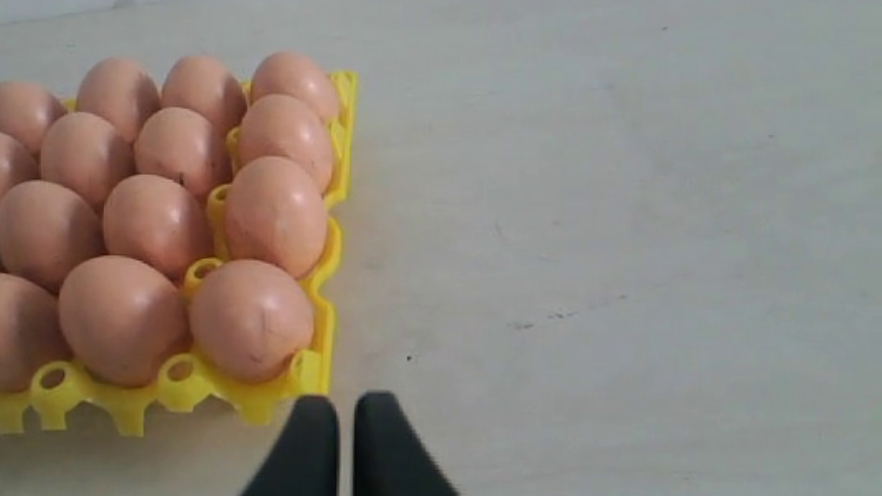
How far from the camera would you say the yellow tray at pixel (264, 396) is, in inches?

Somewhere near 11.4 in.

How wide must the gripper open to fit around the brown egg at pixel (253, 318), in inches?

roughly 1.7 in

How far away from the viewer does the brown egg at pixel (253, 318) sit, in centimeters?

Estimated at 28.2 cm.

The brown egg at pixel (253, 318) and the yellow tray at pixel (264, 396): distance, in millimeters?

I'd say 30 mm.

